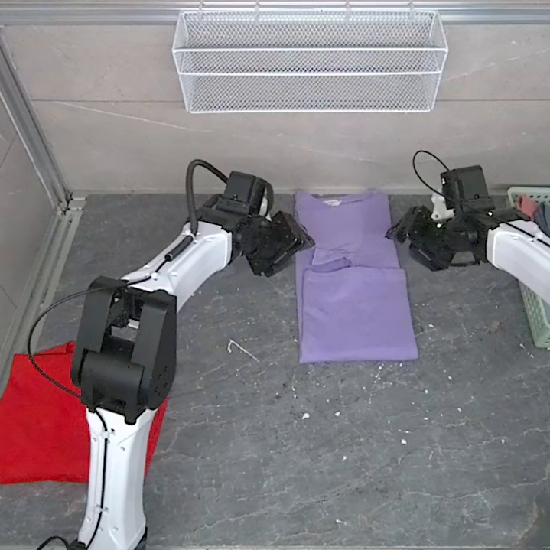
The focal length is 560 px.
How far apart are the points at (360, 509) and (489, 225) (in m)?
0.457
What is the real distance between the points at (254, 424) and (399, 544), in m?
0.278
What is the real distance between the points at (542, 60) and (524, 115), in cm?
11.9
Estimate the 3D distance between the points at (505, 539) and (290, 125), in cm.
80.8
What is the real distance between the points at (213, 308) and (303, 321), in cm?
17.3
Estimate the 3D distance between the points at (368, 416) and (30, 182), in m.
0.834
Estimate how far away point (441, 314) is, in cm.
103.7
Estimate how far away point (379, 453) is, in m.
0.875
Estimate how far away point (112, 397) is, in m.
0.579
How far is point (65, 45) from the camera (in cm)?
99.2
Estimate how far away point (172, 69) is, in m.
0.883
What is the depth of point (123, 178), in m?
1.232
